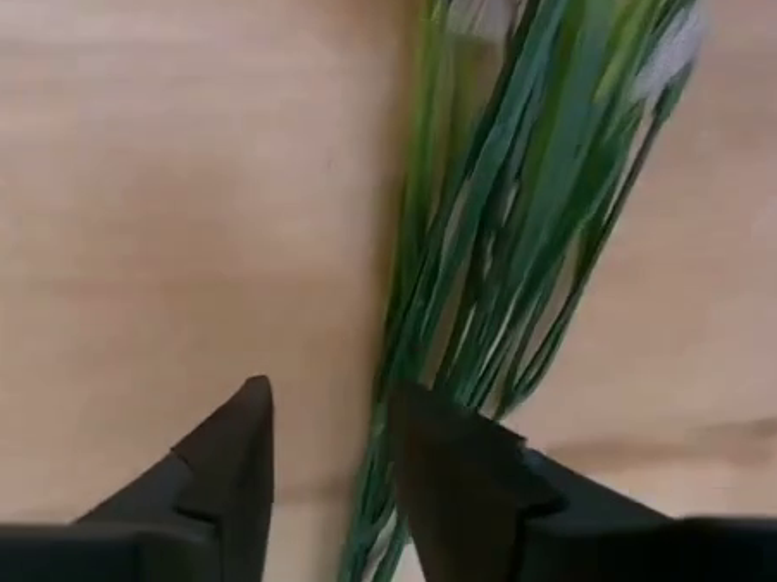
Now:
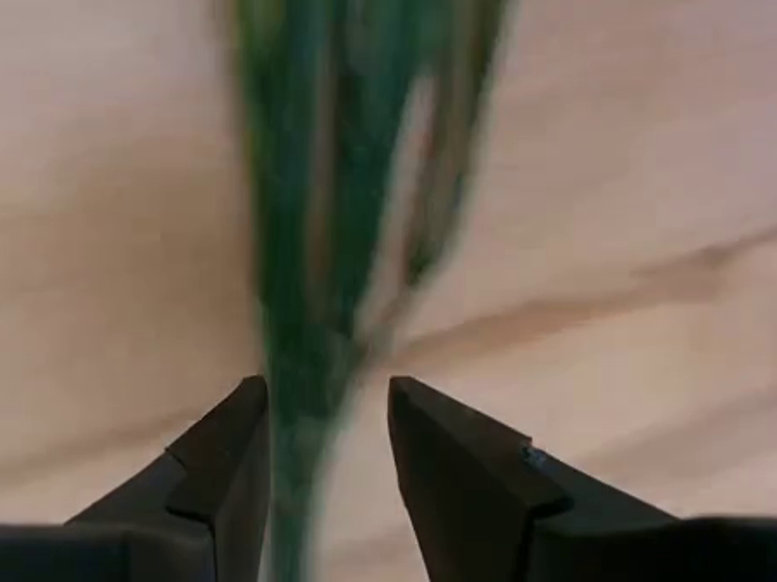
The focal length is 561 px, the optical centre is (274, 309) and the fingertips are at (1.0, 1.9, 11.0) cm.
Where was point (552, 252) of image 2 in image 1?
[622, 401]
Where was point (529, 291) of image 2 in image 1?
[597, 433]
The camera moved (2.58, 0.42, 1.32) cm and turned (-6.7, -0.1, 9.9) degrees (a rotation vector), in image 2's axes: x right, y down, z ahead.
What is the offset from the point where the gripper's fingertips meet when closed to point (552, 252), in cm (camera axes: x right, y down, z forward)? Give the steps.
Same point in image 1: (622, 401)
Lens distortion: small
With the camera's turn undone = (622, 401) rotated by (6.7, 0.1, -9.9) degrees = (626, 274)
Disparity in x = 626 - 552 = 74 px
Pixels from centre = 626 - 274 = 352 px
Depth = (focal length · move right - pixels from centre · move ahead) / disparity = (561 · 2.58 - 352 · 1.32) / 74 = (1447.38 - 464.64) / 74 = 982.74 / 74 = 13.3 cm
Right of the camera = (x - centre x) · depth / focal length = (552 - 274) · 13.3 / 561 = 6.6 cm
Down from the camera = (y - centre y) · depth / focal length = (252 - 309) · 13.3 / 561 = -1.4 cm
From the fingertips = (right, down, depth) - fingertips = (6.6, -1.4, 13.3) - (1.0, 1.9, 11.0) = (5.6, -3.3, 2.3) cm
If I closed now, would that point be between the fingertips? no
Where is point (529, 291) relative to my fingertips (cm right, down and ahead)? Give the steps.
Same point in image 1: (597, 433)
Lens distortion: small
With the camera's turn undone = (597, 433) rotated by (6.7, 0.1, -9.9) degrees = (605, 310)
Disparity in x = 605 - 529 = 76 px
Pixels from centre = 605 - 274 = 331 px
Depth = (focal length · move right - pixels from centre · move ahead) / disparity = (561 · 2.58 - 331 · 1.32) / 76 = (1447.38 - 436.92) / 76 = 1010.46 / 76 = 13.3 cm
Right of the camera = (x - centre x) · depth / focal length = (529 - 274) · 13.3 / 561 = 6.0 cm
Down from the camera = (y - centre y) · depth / focal length = (291 - 309) · 13.3 / 561 = -0.4 cm
From the fingertips = (right, down, depth) - fingertips = (6.0, -0.4, 13.3) - (1.0, 1.9, 11.0) = (5.0, -2.3, 2.3) cm
If I closed now, would that point be between the fingertips? no
